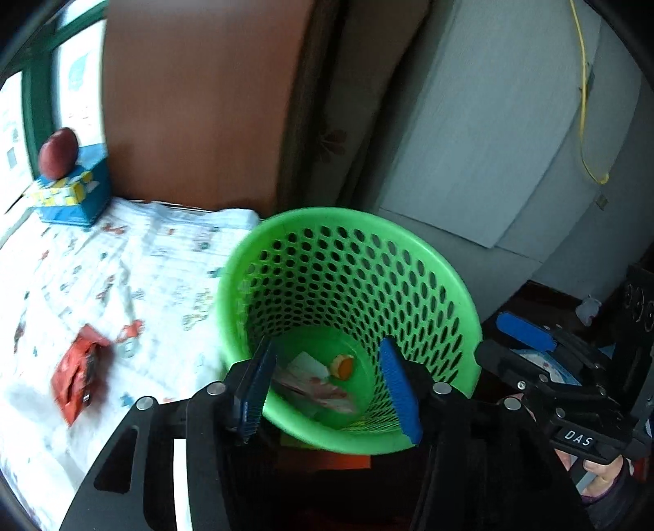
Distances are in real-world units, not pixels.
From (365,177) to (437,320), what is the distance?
1.548 ft

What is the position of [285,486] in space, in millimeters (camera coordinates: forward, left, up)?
(343, 77, -388)

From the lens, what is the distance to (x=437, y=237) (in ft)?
2.026

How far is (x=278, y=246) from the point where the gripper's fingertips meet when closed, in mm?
182

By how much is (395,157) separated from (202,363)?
1.663 feet

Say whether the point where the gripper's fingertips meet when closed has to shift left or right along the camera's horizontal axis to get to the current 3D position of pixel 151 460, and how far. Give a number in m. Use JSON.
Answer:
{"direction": "left", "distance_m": 0.049}

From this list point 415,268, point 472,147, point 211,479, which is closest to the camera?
point 211,479

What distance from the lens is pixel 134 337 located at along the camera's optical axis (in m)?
0.193

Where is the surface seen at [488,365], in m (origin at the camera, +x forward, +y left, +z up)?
(0.124, -0.099, -0.054)

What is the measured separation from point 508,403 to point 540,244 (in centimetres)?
85.4

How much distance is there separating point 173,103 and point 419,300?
0.417 meters

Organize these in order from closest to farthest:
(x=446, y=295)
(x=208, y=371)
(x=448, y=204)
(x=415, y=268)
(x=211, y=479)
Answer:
1. (x=211, y=479)
2. (x=208, y=371)
3. (x=446, y=295)
4. (x=415, y=268)
5. (x=448, y=204)

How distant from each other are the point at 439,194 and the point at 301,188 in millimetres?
357

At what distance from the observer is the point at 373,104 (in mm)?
462

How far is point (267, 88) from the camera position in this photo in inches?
8.09

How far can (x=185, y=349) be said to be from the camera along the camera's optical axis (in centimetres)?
20.1

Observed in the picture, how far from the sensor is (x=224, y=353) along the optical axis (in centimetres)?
16.3

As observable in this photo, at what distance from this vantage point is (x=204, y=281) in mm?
251

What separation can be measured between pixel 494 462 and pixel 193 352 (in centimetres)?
23.1

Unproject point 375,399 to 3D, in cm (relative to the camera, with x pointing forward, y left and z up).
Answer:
(36.6, -7.8, -19.5)

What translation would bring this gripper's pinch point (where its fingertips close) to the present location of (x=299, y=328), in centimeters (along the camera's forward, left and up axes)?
(30.5, 4.8, -5.4)

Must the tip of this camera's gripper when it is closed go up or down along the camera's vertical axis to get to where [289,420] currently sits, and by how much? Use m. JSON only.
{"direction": "down", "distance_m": 0.057}

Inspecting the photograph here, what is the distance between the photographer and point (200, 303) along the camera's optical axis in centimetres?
23.4

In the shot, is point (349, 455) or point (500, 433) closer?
point (500, 433)

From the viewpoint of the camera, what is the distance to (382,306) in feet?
1.239

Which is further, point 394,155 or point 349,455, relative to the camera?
point 394,155

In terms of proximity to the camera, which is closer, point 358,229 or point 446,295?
point 446,295
